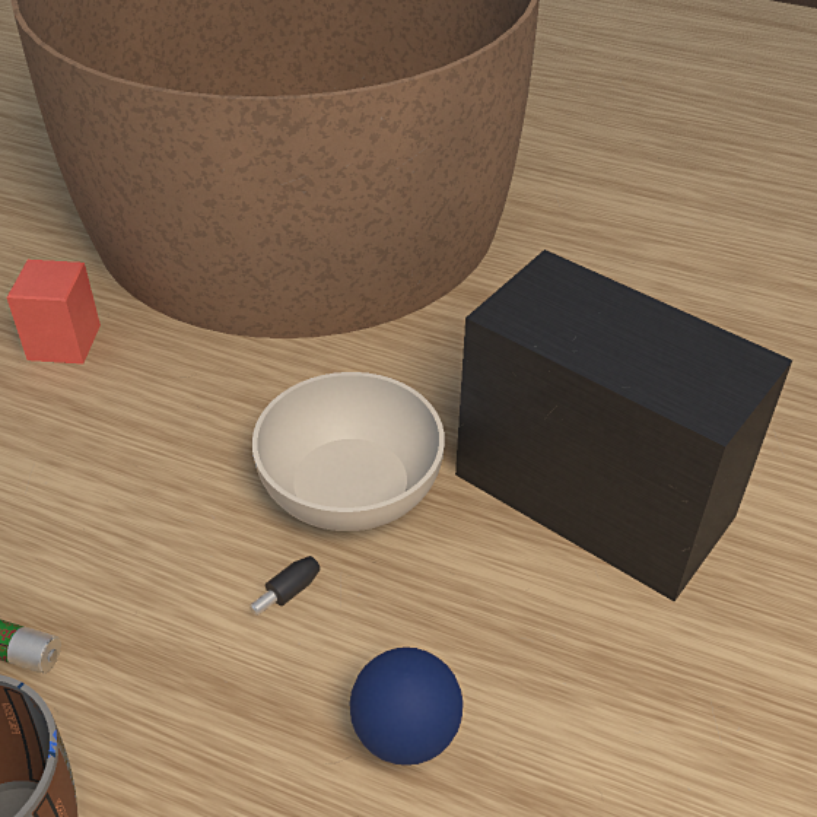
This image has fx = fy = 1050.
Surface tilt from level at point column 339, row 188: 88 degrees
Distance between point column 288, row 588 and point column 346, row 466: 0.074 meters
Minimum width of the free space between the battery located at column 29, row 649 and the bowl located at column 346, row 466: 0.098 meters
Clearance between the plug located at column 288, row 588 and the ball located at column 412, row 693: 0.053 meters
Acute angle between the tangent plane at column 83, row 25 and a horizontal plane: 88 degrees
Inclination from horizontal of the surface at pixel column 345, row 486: 0 degrees
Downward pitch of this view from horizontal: 45 degrees
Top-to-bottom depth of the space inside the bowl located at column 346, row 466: 0.027 meters
